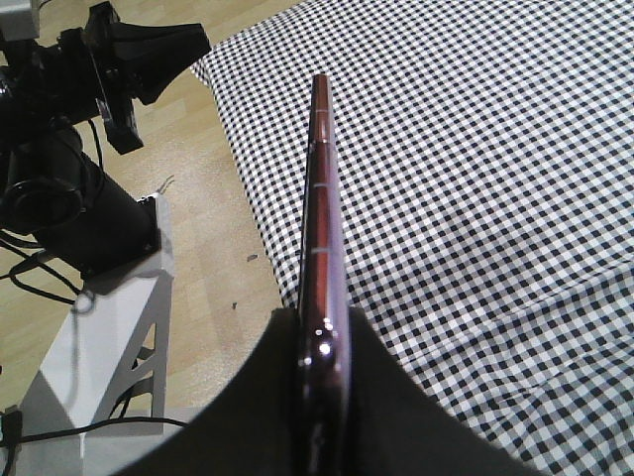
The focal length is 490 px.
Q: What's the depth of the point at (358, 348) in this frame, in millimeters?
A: 97 mm
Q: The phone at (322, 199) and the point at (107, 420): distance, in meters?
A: 0.453 m
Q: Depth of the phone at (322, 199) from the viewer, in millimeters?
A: 131 mm
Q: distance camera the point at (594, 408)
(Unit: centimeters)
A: 52.2 cm
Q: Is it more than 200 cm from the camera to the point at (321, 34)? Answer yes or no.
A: No
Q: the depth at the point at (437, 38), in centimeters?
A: 101.0 cm
